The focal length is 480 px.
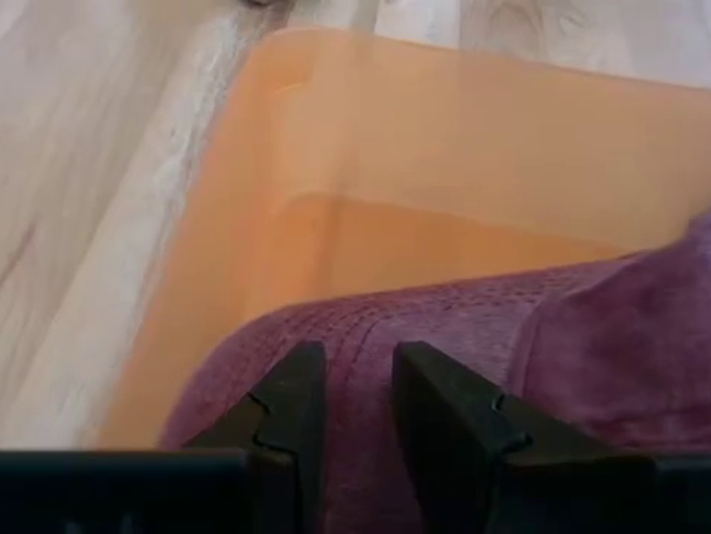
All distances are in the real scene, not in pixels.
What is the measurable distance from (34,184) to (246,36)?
0.342 feet

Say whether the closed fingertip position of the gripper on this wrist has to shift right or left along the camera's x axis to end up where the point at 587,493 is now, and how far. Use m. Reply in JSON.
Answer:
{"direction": "right", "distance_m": 0.020}

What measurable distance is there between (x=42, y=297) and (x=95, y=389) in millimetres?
34

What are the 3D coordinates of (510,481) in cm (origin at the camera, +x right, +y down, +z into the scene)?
(1.8, 2.5, 5.8)

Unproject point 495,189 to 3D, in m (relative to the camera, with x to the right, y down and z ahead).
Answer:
(0.044, -0.025, 0.156)

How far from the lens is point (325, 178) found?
153 millimetres

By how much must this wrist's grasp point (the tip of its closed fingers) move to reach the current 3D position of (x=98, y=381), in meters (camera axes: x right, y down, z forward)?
(-0.074, 0.013, 0.021)

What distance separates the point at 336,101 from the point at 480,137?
4.7cm

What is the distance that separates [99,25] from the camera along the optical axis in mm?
188

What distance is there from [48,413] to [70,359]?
0.050 ft

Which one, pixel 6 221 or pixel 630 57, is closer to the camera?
pixel 6 221

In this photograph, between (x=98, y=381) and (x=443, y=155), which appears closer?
(x=98, y=381)

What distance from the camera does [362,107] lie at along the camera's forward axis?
154mm

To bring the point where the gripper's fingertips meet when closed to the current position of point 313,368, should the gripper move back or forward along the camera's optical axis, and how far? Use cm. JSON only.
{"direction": "back", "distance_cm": 2.5}

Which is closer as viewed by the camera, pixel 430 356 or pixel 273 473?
pixel 273 473

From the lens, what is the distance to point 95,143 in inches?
6.41

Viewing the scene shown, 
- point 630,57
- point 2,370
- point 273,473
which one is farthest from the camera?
point 630,57

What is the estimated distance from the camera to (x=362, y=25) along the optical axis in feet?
0.698

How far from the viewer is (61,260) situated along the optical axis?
142 millimetres

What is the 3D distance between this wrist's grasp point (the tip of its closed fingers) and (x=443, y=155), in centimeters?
7.6

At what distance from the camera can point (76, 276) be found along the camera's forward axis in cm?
14.1

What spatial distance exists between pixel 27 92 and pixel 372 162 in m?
0.132

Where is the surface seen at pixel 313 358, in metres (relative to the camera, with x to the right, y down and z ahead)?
(-0.008, 0.017, 0.090)

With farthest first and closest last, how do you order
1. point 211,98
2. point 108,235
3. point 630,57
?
point 630,57 > point 211,98 > point 108,235

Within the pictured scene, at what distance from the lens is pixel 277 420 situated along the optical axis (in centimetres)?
6.5

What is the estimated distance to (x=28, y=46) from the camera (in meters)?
0.177
